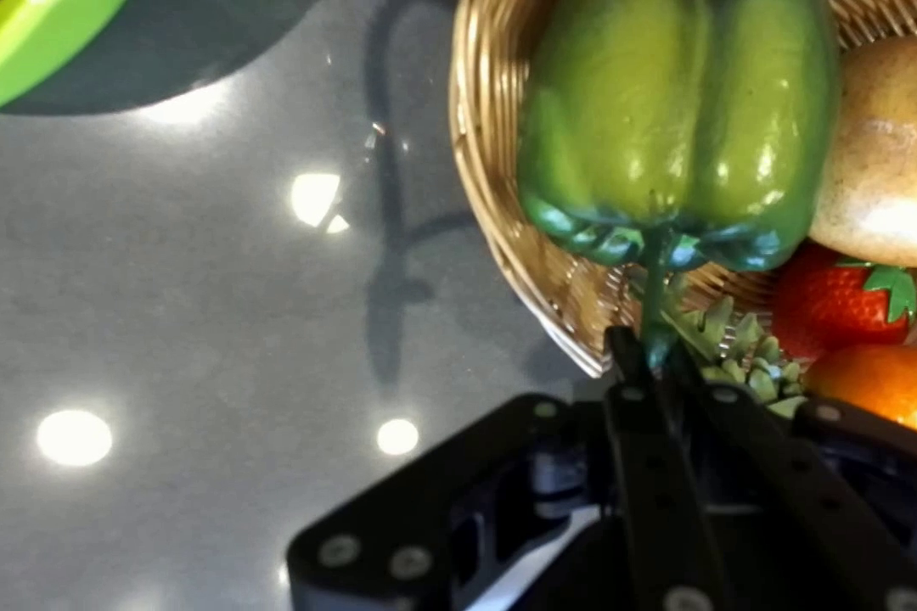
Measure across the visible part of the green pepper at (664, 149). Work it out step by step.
Physical span ~ 7.1 cm
Endpoints: (519, 149), (827, 149)
Span in pixels = 827 - 519 = 308 px
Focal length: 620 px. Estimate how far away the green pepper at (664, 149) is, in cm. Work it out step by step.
Depth = focal length * physical span / span in pixels = 620 * 7.1 / 308 = 14.3 cm
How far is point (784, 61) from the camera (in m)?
0.132
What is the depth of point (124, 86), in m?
0.189
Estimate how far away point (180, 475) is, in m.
0.244
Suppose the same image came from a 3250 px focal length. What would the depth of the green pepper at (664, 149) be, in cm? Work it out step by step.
Depth = focal length * physical span / span in pixels = 3250 * 7.1 / 308 = 74.9 cm
